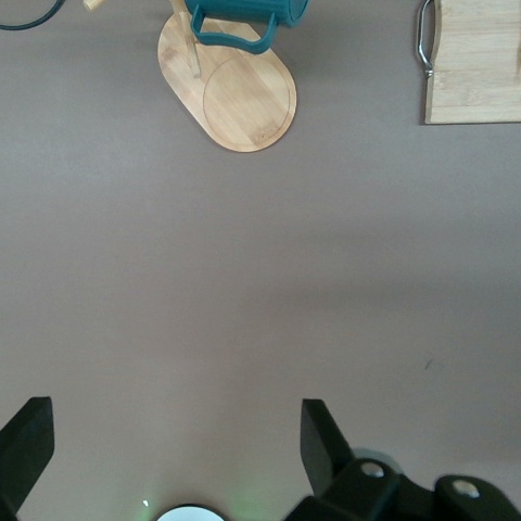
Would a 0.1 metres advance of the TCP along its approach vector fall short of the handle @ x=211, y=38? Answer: Yes
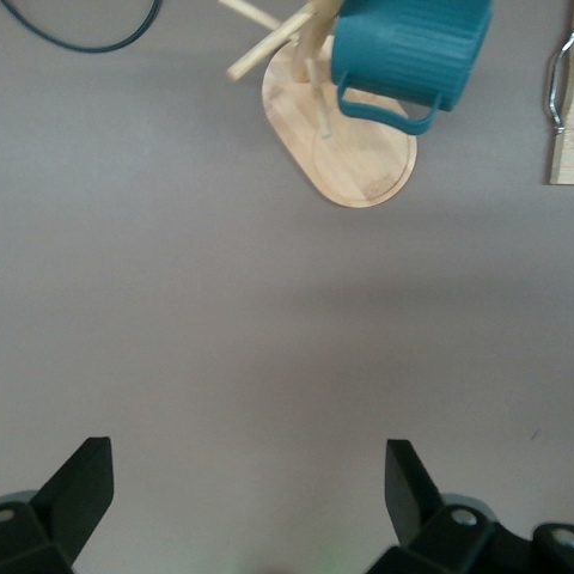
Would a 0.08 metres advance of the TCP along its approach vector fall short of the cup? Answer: Yes
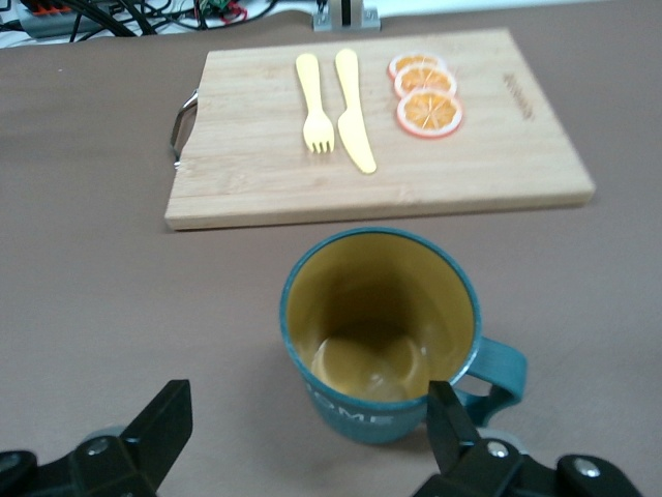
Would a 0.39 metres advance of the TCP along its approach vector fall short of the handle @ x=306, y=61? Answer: No
